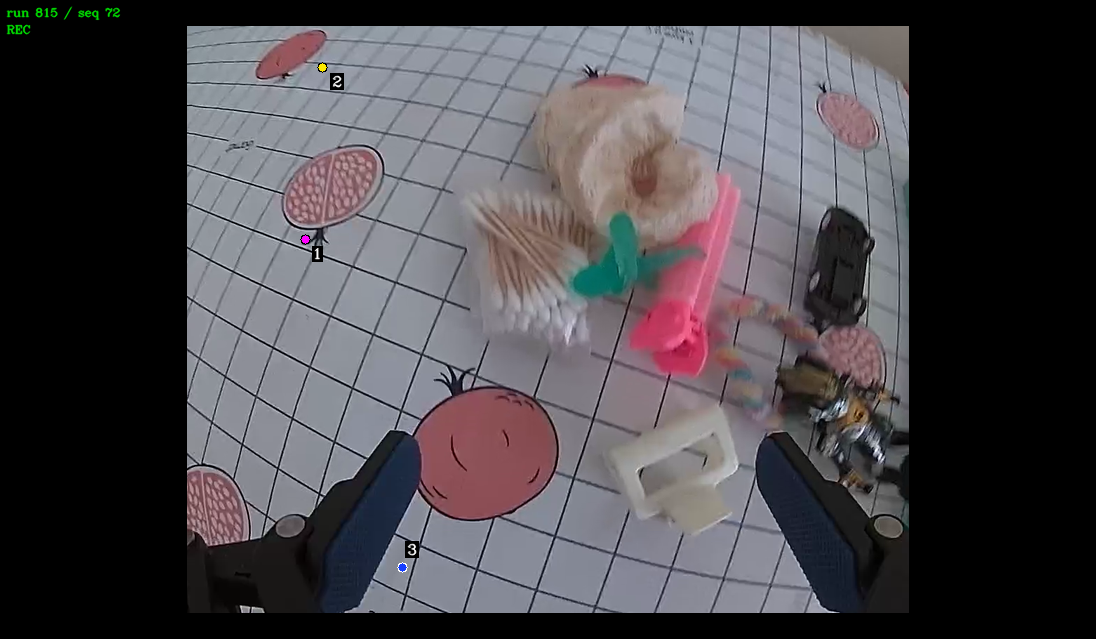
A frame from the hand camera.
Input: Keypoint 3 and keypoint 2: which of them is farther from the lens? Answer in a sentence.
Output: Keypoint 2, it's more distant.
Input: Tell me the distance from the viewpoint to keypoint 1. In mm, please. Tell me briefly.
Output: Roughly 223 millimeters from the viewpoint.
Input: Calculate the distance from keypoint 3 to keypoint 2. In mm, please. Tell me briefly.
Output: Roughly 348 millimeters.
